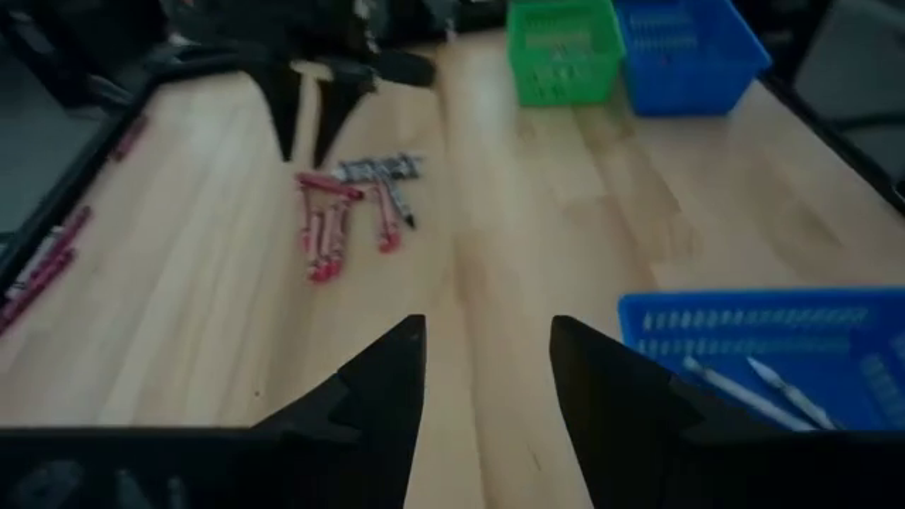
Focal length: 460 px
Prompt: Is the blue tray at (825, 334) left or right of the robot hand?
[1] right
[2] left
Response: 1

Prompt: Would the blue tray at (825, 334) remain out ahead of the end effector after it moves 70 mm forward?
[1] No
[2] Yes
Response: 2

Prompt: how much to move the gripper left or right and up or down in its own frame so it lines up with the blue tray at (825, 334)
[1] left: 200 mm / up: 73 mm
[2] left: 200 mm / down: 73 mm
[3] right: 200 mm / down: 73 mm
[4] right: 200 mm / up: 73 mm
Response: 3

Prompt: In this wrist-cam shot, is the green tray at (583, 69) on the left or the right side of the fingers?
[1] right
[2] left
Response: 1

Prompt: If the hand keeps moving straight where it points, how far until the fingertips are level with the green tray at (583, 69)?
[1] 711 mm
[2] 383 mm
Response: 2

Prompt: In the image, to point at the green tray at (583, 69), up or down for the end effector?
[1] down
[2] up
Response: 2

